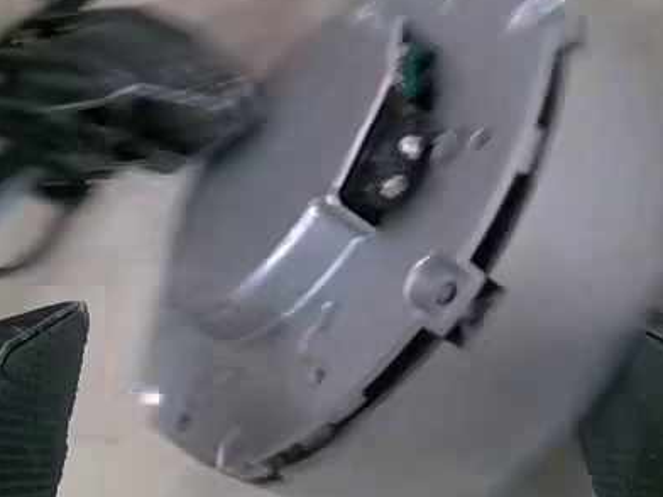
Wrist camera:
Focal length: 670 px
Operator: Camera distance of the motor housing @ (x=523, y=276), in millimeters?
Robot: ~78 mm
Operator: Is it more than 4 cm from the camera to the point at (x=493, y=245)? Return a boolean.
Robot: True
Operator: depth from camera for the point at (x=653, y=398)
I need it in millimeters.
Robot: ~78 mm
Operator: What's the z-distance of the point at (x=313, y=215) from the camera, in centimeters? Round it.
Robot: ~9 cm
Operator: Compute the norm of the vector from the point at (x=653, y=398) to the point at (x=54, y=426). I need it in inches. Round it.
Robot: ~3 in
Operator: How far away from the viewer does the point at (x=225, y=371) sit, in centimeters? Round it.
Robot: ~10 cm
